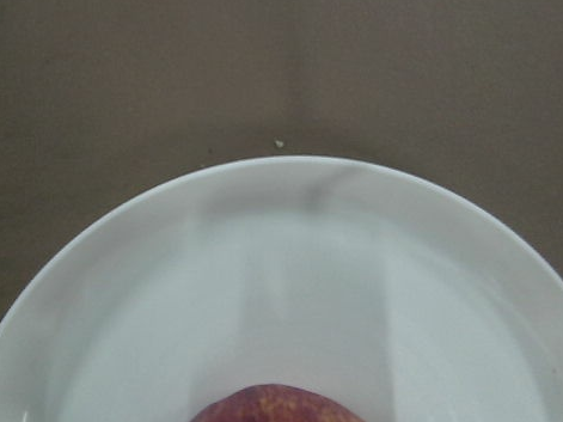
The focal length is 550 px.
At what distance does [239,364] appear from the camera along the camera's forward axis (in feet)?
0.540

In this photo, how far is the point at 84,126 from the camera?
16.4 centimetres

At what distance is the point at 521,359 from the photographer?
16.9 cm

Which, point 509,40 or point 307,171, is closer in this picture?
point 307,171

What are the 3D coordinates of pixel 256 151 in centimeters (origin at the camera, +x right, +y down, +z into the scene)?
(-0.8, -1.8, 16.9)

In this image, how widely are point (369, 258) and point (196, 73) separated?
7.7cm

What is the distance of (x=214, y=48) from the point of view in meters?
0.168

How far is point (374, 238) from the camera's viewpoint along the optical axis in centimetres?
16.6

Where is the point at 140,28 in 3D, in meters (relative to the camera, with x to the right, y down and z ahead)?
(-0.043, -0.056, 0.166)

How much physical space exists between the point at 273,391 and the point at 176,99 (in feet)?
0.290

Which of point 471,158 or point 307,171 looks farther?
point 471,158

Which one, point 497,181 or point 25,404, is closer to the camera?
point 25,404

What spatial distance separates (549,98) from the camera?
178 mm

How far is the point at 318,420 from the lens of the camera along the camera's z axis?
13.4cm

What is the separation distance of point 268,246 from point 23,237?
7.4 centimetres

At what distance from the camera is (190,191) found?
151 millimetres

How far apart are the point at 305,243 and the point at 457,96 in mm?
66

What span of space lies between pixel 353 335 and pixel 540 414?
5.9 centimetres

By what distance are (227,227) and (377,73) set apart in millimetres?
67

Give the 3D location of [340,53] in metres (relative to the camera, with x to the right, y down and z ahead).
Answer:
(0.018, -0.049, 0.171)

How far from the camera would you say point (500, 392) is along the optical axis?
17.0cm
